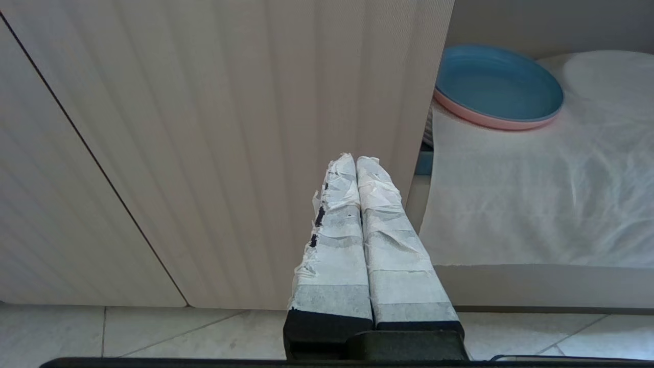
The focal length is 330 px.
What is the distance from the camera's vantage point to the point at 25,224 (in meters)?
0.508

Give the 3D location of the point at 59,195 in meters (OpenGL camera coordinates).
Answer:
(-0.379, -0.008, -0.458)

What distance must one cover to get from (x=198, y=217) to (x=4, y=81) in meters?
0.255

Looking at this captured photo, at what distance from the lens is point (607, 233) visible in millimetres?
503

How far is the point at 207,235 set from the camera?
0.508 m

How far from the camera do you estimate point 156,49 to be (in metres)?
0.310

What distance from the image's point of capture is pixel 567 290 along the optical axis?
0.639 m

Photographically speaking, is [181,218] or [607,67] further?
[607,67]

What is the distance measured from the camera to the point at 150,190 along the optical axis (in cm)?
44.1

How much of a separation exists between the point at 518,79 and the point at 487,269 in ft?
1.065

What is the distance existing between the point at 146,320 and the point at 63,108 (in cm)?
54.2

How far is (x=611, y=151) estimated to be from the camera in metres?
0.438

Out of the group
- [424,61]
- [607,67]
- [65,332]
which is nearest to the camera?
[424,61]

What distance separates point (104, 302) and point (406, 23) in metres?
0.771

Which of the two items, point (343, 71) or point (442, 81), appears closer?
point (343, 71)

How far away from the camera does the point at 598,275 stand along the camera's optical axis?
59.9 cm

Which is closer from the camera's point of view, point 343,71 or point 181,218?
point 343,71

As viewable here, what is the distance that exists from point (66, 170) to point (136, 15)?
25.3cm

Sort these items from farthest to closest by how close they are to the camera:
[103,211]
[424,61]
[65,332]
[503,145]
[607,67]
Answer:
[65,332] → [607,67] → [103,211] → [503,145] → [424,61]

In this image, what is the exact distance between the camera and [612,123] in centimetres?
46.2

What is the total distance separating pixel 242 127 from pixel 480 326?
0.680 meters

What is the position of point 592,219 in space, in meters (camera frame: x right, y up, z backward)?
(0.388, -0.044, -0.484)

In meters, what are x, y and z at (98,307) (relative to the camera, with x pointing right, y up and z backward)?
(-0.529, -0.271, -0.748)
